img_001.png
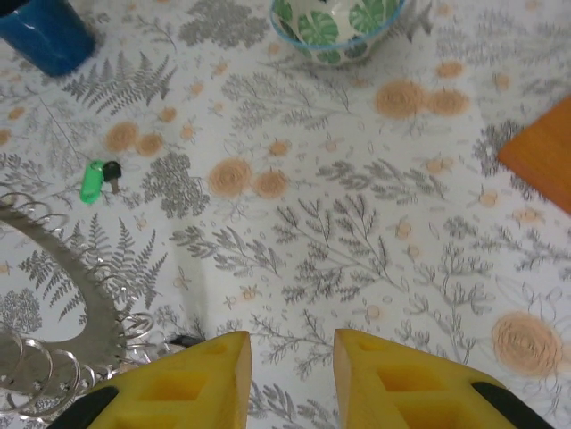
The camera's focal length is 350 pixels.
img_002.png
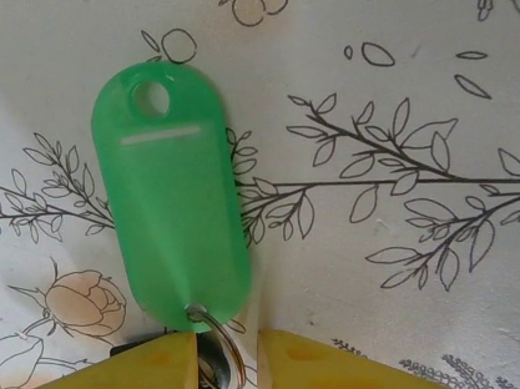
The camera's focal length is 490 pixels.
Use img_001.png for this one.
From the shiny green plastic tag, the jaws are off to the right as seen in the photo.
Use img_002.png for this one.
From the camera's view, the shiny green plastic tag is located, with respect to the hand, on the left.
